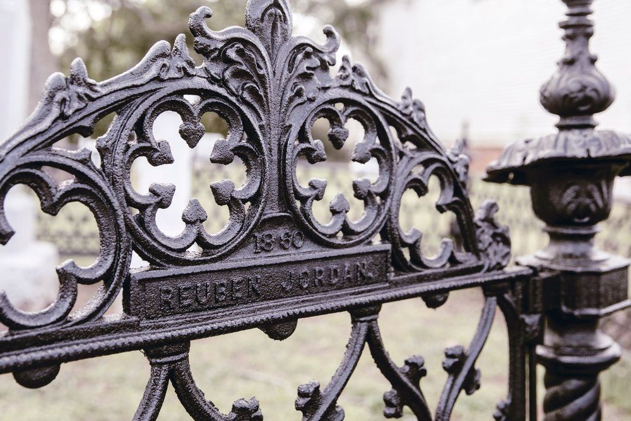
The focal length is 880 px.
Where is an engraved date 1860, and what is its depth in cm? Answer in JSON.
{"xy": [278, 240], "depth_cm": 93.5}
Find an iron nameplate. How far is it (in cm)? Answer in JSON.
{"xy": [253, 280], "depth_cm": 91.8}
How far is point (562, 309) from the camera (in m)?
1.215
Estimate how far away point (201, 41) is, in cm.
85.7
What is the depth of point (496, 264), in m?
1.146
